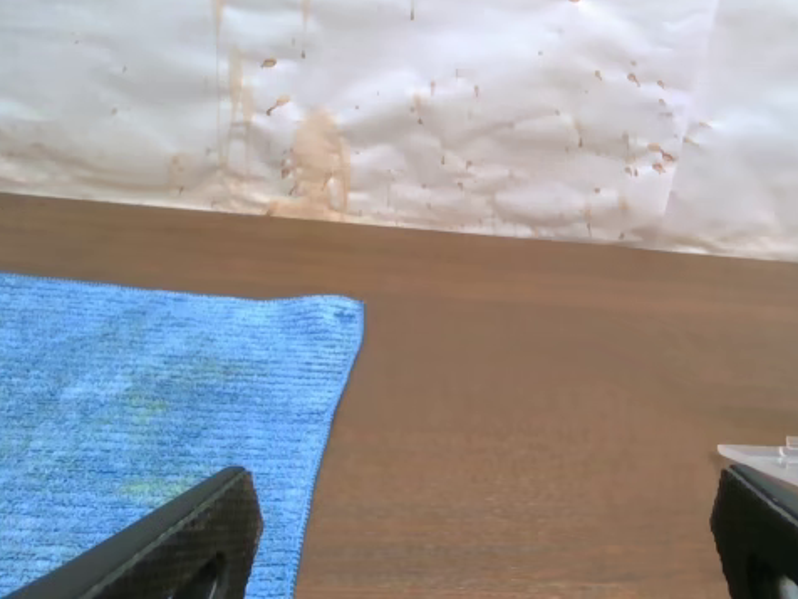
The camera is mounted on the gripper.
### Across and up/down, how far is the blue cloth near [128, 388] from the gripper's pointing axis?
Left: 22.9 centimetres, down: 12.8 centimetres.

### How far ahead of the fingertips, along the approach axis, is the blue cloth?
Roughly 19.3 centimetres.

